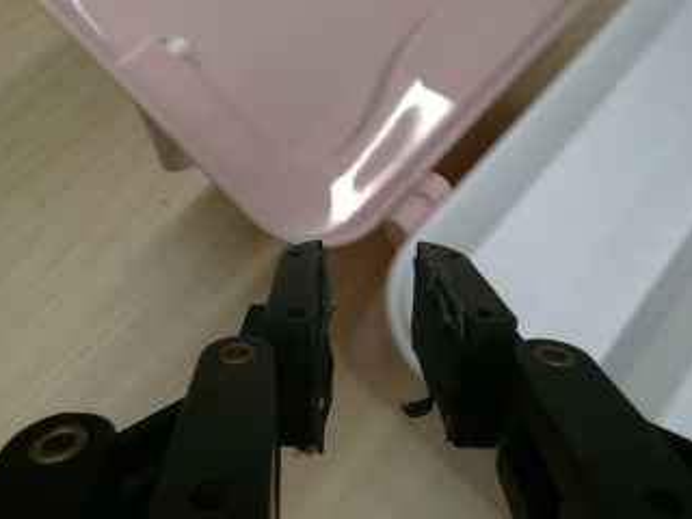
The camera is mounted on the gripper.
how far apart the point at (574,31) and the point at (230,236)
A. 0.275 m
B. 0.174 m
A
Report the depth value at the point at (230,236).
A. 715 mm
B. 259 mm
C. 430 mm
B
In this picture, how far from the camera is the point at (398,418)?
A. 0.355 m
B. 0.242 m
B
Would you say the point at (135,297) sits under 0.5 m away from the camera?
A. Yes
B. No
A
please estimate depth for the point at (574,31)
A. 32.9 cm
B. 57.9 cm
A
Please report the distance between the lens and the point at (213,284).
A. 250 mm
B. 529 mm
A
